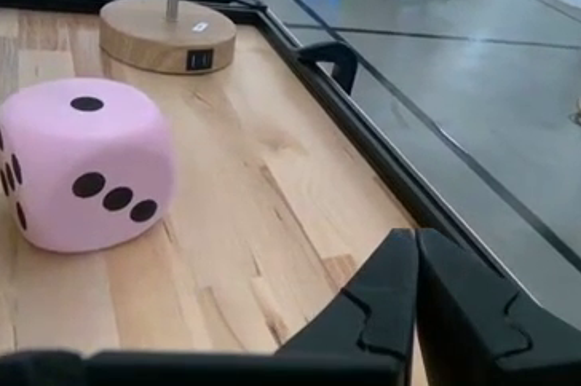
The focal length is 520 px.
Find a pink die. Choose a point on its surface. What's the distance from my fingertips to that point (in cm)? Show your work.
Where the fingertips would meet: pixel (416, 248), depth ~ 10.9 cm
Pink die: pixel (82, 128), depth ~ 27.6 cm
Ahead = object depth - fingertip depth = 27.6 - 10.9 = 16.7 cm
Right of the fingertips ~ -16.2 cm
Down from the fingertips ~ -3.5 cm
Total distance = sqrt(ahead**2 + right**2 + down**2) = sqrt(16.7**2 + (-16.2)**2 + (-3.5)**2) = 23.5 cm
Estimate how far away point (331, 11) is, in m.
3.767
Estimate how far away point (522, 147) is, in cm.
266.6
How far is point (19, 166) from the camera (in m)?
0.266
